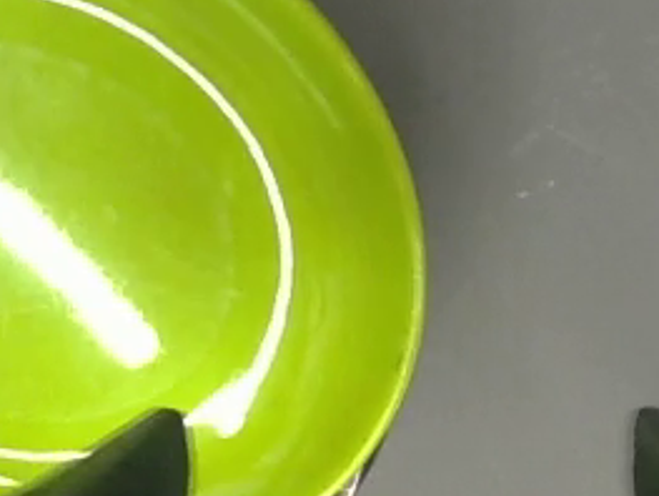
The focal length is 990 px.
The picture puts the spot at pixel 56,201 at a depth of 19cm.
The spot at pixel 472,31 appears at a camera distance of 21cm.
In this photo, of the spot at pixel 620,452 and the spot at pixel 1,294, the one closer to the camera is the spot at pixel 1,294.
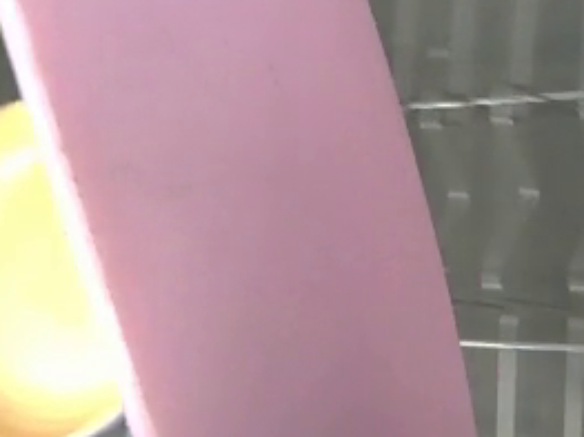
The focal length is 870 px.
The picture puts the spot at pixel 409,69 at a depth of 45cm.
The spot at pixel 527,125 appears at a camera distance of 41cm.
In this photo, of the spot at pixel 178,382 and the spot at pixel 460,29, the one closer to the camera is the spot at pixel 178,382.
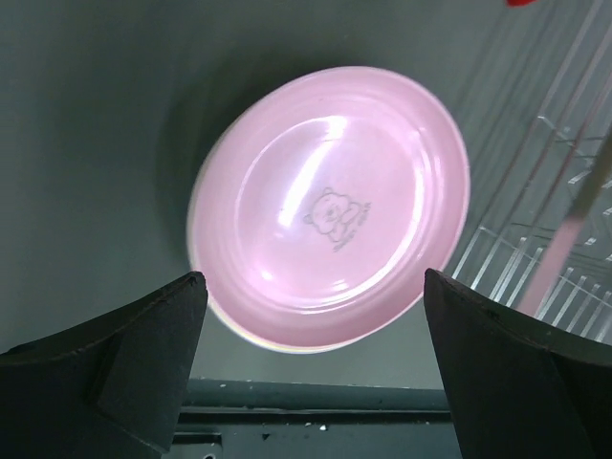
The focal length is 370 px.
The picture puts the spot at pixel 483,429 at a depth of 10cm.
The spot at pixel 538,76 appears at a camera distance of 34cm.
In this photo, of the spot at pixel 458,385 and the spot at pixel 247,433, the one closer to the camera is the spot at pixel 458,385.
